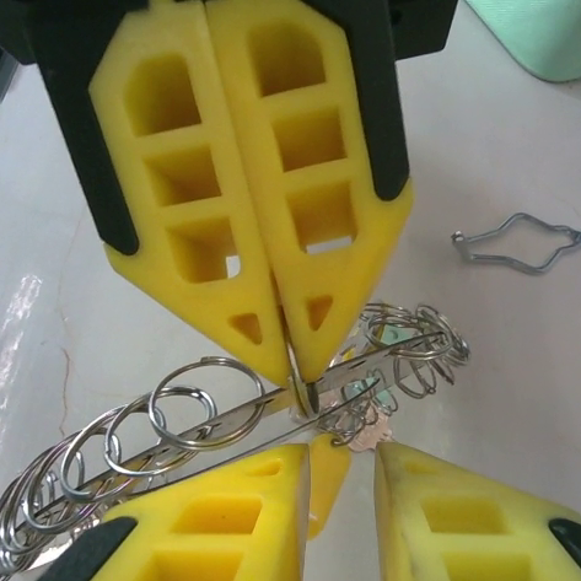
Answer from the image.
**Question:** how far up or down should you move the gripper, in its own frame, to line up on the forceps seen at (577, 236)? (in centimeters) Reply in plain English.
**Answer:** For the arm to point straight at the forceps seen at (577, 236), its up/down shift in the end effector's frame is 4.3 cm down.

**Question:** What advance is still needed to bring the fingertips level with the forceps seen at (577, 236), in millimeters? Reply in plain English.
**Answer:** Along where the gripper points, the separation between its tips and the forceps seen at (577, 236) is 253 mm.

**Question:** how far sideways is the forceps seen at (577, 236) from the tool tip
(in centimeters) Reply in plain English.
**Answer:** Centering the tool tip on the forceps seen at (577, 236) calls for a sideways translation of 16.6 cm right.

